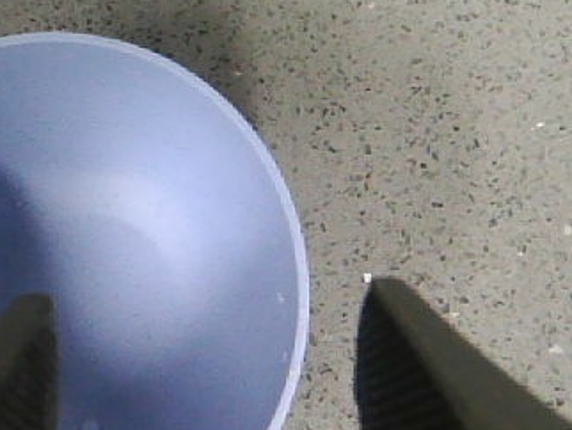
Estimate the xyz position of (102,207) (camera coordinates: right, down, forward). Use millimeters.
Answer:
(-64, -3, 299)

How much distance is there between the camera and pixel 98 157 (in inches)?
11.25

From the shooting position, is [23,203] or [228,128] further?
[23,203]

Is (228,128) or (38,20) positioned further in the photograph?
(38,20)

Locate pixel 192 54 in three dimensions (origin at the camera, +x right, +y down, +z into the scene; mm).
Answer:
(-35, -60, 322)

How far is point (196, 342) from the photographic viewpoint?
290 millimetres

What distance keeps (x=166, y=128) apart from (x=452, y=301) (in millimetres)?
118

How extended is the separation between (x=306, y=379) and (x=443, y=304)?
0.175 ft

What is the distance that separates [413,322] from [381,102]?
0.223 metres

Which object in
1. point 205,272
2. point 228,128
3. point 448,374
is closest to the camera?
point 448,374

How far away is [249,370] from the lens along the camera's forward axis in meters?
0.262

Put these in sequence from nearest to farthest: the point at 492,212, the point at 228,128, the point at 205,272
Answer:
the point at 228,128
the point at 205,272
the point at 492,212

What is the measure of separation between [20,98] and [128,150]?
0.039m

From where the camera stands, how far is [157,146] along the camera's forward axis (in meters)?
0.270

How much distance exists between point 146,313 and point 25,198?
58 millimetres

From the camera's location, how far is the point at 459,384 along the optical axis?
0.301 feet

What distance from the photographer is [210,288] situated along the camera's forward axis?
0.950 feet

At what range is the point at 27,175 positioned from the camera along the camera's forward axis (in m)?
0.292

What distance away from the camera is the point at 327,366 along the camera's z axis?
0.998ft

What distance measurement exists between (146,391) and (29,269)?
0.058 m

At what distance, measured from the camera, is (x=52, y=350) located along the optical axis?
11.3cm

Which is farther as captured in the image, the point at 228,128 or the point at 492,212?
the point at 492,212

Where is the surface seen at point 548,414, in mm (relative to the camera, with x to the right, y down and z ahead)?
(24, 18, 88)
